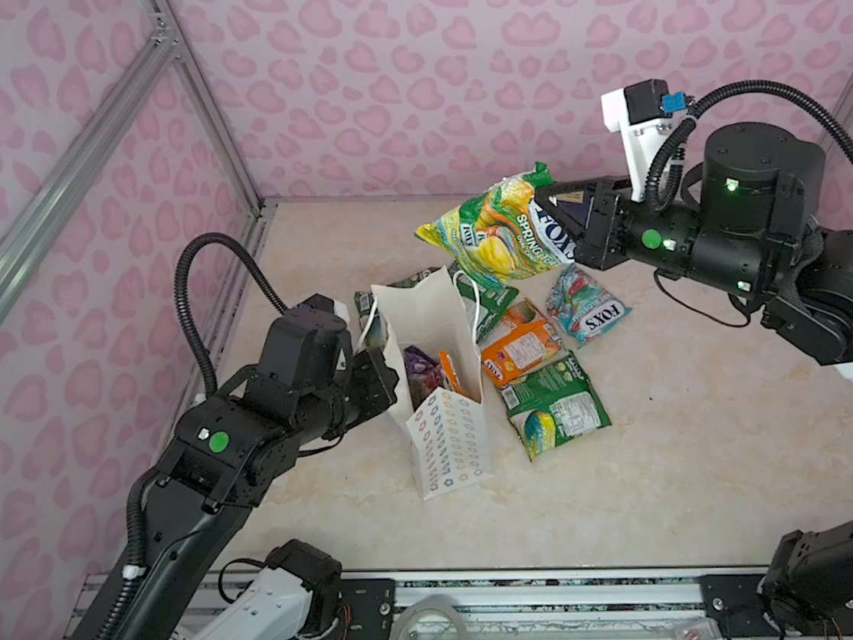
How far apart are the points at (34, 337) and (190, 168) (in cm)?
42.8
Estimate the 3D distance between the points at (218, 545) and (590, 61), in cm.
90.5
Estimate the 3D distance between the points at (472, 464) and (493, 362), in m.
0.184
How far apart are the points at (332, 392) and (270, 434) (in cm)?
11.1
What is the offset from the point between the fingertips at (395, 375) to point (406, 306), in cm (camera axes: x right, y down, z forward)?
0.2, -7.6, 7.7
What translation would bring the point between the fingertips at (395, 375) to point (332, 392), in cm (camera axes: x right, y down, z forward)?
-3.4, -1.7, -14.5
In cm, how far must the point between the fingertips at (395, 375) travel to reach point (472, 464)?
20.5
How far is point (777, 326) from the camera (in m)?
0.394
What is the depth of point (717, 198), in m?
0.376
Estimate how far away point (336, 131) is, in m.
1.126
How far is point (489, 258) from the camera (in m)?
0.574
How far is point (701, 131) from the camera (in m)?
1.151
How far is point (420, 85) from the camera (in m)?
1.055
